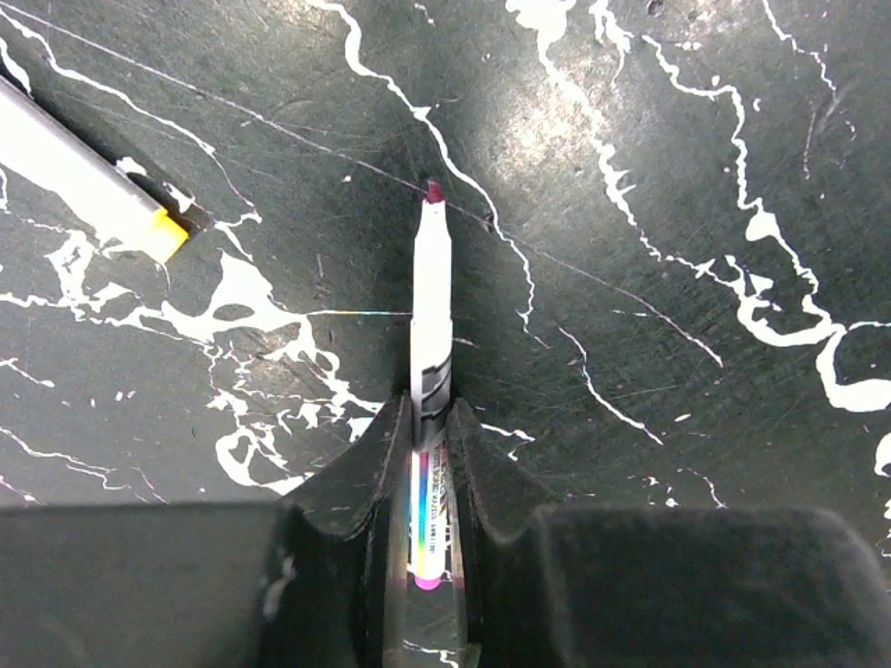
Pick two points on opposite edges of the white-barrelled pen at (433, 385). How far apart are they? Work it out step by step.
Physical size: about 1.0 cm
Edge pixels: (409, 385), (449, 385)
Size in pixels = 449 - 409 = 40 px
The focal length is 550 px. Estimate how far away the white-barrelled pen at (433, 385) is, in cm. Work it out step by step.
Depth = focal length * physical size / size in pixels = 550 * 1.0 / 40 = 13.8 cm
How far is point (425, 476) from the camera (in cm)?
15.3
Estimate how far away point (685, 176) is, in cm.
11.8
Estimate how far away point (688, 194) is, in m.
0.120
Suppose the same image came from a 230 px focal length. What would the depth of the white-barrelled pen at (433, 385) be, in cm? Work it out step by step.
Depth = focal length * physical size / size in pixels = 230 * 1.0 / 40 = 5.8 cm
